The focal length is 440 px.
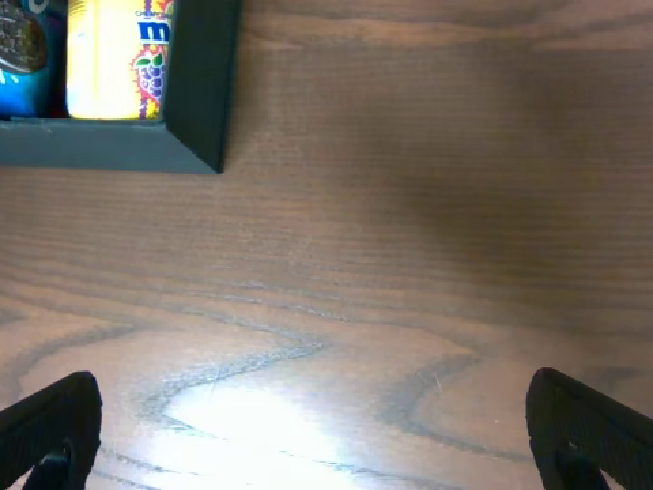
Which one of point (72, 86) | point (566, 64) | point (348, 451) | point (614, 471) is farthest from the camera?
point (566, 64)

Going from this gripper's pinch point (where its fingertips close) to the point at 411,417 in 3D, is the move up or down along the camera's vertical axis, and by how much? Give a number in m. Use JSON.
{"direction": "down", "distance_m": 0.058}

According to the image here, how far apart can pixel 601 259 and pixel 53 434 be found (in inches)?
10.25

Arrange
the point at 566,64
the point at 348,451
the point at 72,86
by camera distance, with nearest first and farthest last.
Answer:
the point at 72,86, the point at 348,451, the point at 566,64

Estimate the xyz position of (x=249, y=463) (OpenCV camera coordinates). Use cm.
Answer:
(-4.3, 12.1, 24.3)

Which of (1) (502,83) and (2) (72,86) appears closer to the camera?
(2) (72,86)

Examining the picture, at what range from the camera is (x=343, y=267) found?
0.836 ft

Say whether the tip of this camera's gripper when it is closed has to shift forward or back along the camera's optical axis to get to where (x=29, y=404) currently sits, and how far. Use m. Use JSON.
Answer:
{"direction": "back", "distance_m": 0.020}

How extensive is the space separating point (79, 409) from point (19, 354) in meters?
0.227

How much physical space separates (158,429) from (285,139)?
0.186 meters

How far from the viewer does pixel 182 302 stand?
25.9 centimetres

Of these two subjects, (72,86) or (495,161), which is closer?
(72,86)

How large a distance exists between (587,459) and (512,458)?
0.180 metres

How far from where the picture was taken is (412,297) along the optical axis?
0.817ft

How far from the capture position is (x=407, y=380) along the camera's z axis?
0.243 meters

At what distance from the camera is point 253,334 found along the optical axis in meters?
0.253

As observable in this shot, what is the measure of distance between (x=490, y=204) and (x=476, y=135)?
0.137 ft

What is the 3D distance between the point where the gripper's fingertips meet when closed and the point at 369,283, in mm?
160

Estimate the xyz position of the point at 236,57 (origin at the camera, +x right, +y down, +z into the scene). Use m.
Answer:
(-0.058, -0.120, 0.279)

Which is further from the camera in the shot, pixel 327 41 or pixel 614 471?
pixel 327 41

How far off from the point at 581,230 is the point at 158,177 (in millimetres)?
249

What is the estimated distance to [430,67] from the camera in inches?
10.54

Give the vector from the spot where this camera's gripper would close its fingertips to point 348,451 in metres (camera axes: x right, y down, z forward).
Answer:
(0.016, 0.077, 0.145)

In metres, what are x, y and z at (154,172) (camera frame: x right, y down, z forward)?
(-0.108, -0.046, 0.273)

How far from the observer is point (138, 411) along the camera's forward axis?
252 mm

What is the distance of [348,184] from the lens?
0.857ft

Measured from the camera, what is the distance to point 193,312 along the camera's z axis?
258mm
